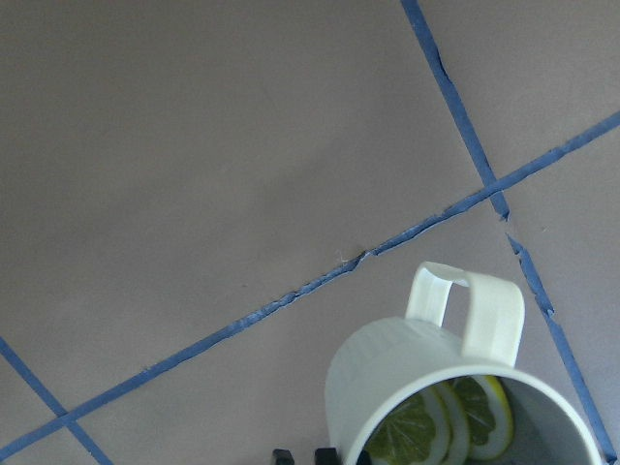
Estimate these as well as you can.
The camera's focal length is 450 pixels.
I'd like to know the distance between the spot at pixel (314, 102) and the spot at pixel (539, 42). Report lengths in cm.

16.5 centimetres.

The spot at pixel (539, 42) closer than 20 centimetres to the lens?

No.

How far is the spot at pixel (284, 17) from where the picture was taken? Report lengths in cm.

30.5 centimetres.

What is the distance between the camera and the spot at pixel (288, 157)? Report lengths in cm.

33.1 centimetres.

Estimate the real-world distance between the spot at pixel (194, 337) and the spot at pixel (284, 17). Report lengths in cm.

25.0 centimetres.

